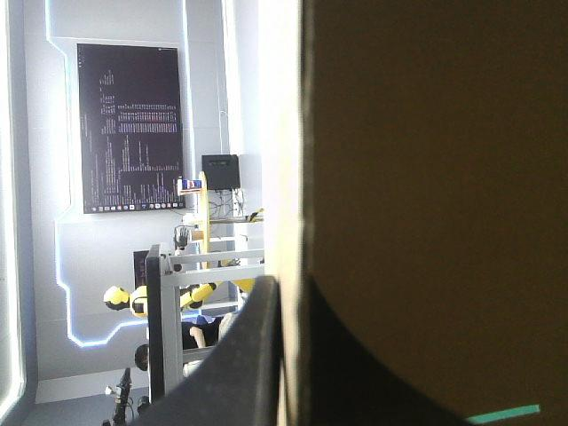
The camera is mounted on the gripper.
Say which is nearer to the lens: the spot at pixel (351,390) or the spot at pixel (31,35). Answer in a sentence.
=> Between the spot at pixel (31,35) and the spot at pixel (351,390), the nearer to the camera turns out to be the spot at pixel (351,390).
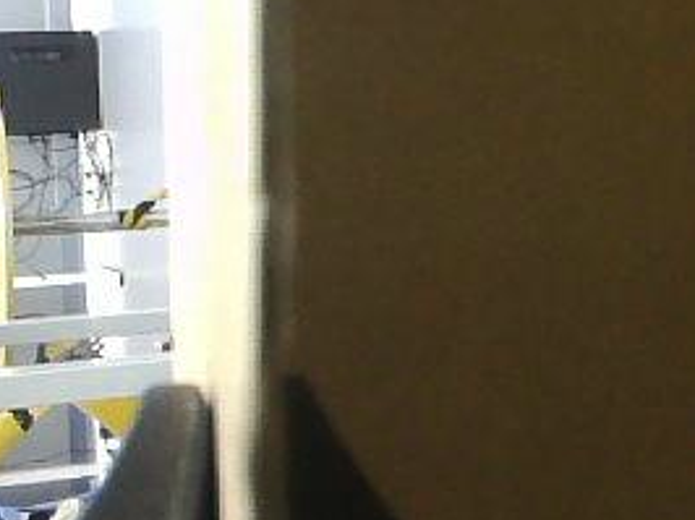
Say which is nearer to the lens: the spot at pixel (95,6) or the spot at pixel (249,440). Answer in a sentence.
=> Between the spot at pixel (249,440) and the spot at pixel (95,6), the nearer to the camera turns out to be the spot at pixel (249,440).
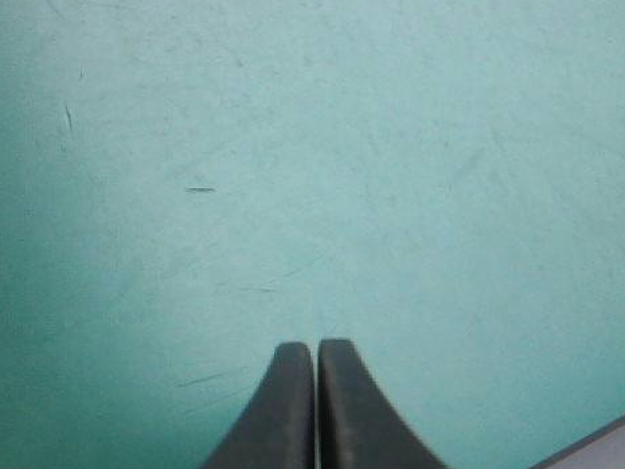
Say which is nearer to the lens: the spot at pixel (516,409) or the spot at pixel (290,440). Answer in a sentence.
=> Between the spot at pixel (290,440) and the spot at pixel (516,409), the nearer to the camera turns out to be the spot at pixel (290,440).
